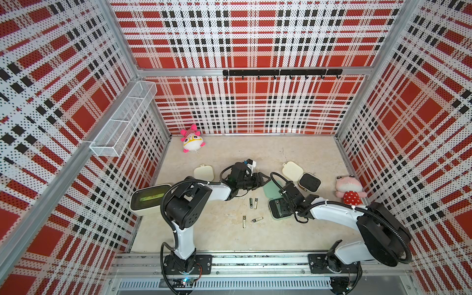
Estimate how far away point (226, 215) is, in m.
0.889
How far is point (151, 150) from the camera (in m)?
1.076
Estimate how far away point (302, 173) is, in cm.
102.2
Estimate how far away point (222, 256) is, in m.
0.784
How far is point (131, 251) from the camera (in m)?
0.796
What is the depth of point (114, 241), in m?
0.771
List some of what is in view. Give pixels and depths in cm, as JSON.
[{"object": "silver clipper", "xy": [256, 219], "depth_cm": 86.5}, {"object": "white wire mesh shelf", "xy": [112, 140], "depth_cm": 69.8}, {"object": "aluminium base rail", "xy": [245, 272], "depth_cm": 74.2}, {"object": "pink white owl plush", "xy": [192, 140], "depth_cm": 110.4}, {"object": "pink frog plush red dress", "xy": [349, 188], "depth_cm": 91.9}]
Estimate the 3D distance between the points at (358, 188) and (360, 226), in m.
0.544
